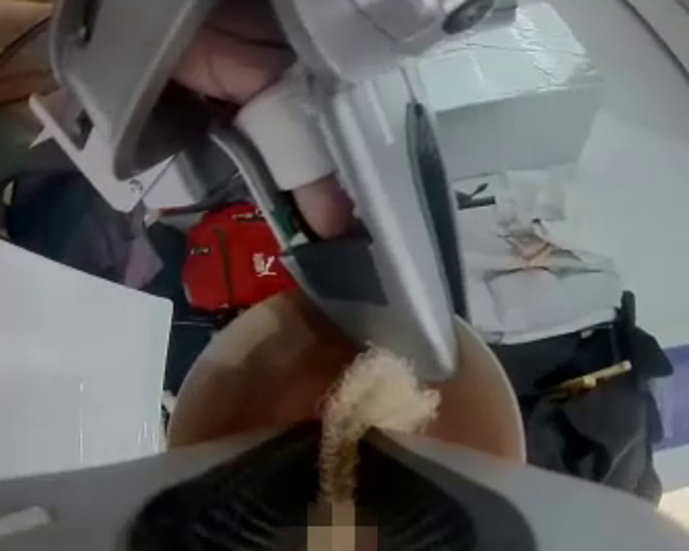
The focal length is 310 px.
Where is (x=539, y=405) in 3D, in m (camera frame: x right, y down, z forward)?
(0.337, 0.226, 0.464)

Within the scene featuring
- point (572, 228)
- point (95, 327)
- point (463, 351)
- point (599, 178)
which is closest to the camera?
point (463, 351)

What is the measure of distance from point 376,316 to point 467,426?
68mm

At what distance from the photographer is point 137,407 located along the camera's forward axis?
0.35m

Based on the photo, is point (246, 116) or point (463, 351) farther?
point (463, 351)

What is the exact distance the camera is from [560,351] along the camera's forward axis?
552mm

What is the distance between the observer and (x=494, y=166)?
1006 mm

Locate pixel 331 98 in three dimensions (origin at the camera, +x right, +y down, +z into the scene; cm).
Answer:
(-0.3, -4.0, 6.3)

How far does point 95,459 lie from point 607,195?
144.4 centimetres

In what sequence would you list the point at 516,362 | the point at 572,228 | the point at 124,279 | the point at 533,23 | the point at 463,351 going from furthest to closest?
the point at 533,23
the point at 572,228
the point at 516,362
the point at 124,279
the point at 463,351

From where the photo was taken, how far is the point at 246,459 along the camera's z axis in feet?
0.20

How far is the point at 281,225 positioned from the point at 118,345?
38.5 centimetres

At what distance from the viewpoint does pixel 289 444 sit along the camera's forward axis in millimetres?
74

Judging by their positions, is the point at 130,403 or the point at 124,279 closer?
the point at 130,403

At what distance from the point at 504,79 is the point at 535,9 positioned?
0.40 m

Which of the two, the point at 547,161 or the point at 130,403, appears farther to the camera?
the point at 547,161

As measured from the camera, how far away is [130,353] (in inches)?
14.03

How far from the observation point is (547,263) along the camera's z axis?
1.983 ft

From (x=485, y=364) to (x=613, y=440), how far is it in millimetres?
504

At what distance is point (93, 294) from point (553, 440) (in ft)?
2.28

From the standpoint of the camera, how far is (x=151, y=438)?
0.35m

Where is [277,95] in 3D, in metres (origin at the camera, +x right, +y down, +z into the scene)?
(-0.017, -0.046, 0.071)

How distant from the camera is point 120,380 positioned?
33.7 cm
